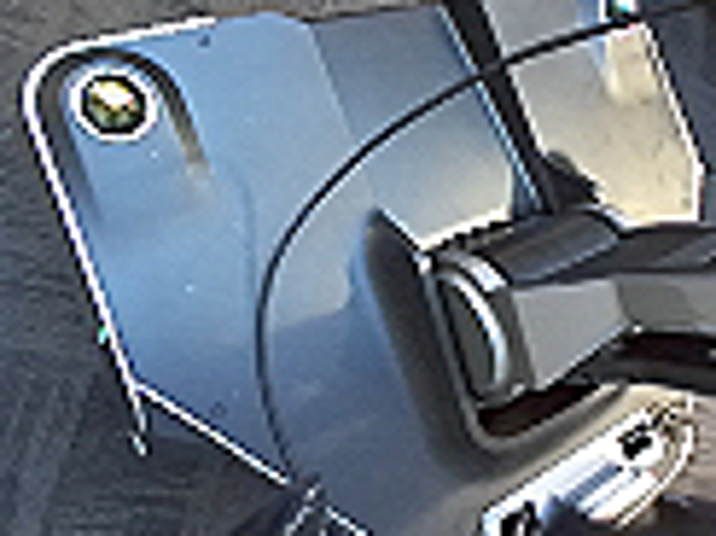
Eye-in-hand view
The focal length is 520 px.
Between the spot at pixel column 713, row 381 and the spot at pixel column 305, row 329, which is further from where the shot was taken?
=> It's the spot at pixel column 305, row 329.
How far back from the lens is the spot at pixel column 596, row 195?
=> 549 millimetres from the camera.
Taking depth into account, what's the distance between the spot at pixel column 253, row 177 and the spot at pixel column 713, row 381?
=> Best guess: 351 millimetres.
Going by depth from the camera, is the spot at pixel column 352, row 270 the nearer one relative to the spot at pixel column 515, row 340? Answer yes or no.
=> no
Tell me: the spot at pixel column 567, row 294 or the spot at pixel column 253, row 177, which is nearer the camera?
=> Pretty sure it's the spot at pixel column 567, row 294.
Estimate how far the spot at pixel column 305, row 329 lies from the spot at pixel column 596, row 195 in the physical scene.
=> Roughly 347 millimetres in a straight line.
